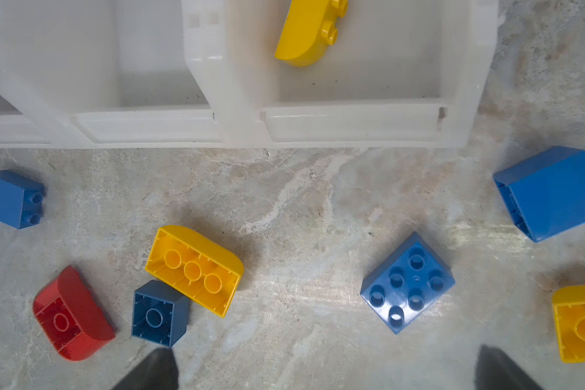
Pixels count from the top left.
Input: If I crop a thin strip at a time from the left side, which of the curved yellow lego near <313, 4> or the blue square lego near <408, 281> stays in the picture longer?
Output: the blue square lego
Input: If I poke the right side of the blue square lego near <408, 281>, as seen in the image, does it move closer to the curved yellow lego near <313, 4>?
Output: yes
Input: Scanning this photo from bottom to top, which of the blue square lego near <408, 281> or the curved yellow lego near <313, 4> do you reach last?
Output: the curved yellow lego
